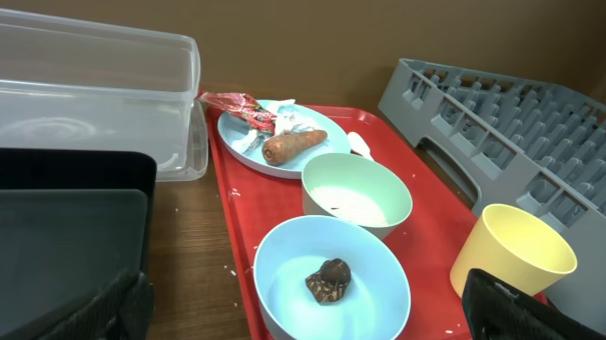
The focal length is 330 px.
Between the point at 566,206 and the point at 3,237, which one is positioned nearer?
the point at 3,237

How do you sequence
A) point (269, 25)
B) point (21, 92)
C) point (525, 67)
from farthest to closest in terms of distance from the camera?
point (525, 67)
point (269, 25)
point (21, 92)

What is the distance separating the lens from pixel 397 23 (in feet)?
1.976

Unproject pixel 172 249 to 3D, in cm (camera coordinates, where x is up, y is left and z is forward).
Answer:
(-7.0, 11.4, 28.5)

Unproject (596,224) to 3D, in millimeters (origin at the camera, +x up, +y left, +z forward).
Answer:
(-52, -278, 300)

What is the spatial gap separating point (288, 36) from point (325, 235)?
1.336ft

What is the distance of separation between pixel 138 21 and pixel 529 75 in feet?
2.738

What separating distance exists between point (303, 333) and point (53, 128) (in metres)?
0.274

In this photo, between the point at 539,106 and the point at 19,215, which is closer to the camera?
the point at 19,215

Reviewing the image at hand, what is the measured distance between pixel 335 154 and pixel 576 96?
2.363 feet

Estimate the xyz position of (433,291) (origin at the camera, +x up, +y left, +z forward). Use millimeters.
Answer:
(-116, -124, 306)

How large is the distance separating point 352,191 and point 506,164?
0.198m

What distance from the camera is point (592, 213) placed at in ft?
0.996

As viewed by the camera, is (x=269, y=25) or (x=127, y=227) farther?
(x=269, y=25)

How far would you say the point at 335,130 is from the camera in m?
0.492

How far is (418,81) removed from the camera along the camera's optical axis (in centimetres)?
55.4

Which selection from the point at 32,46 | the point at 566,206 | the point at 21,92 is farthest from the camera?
the point at 32,46

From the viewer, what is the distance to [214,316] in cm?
24.7

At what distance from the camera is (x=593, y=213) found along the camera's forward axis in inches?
11.92

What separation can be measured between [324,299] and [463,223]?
0.758 ft

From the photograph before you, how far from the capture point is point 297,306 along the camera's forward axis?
260 mm

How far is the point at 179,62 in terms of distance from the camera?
43.9 cm

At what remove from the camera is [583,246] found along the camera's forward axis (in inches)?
12.19
